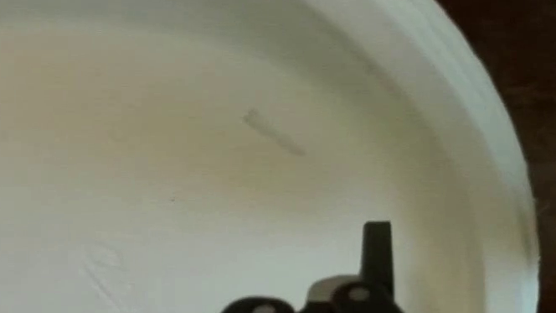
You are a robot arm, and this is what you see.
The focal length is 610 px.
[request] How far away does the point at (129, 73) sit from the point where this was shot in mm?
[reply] Approximately 176 millimeters
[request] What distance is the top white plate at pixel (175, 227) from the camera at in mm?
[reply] Approximately 199 millimeters
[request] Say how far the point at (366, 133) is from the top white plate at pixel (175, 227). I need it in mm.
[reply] Approximately 72 millimeters
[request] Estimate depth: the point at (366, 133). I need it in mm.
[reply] Approximately 161 millimeters
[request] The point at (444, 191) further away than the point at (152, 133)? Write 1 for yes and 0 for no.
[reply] 0
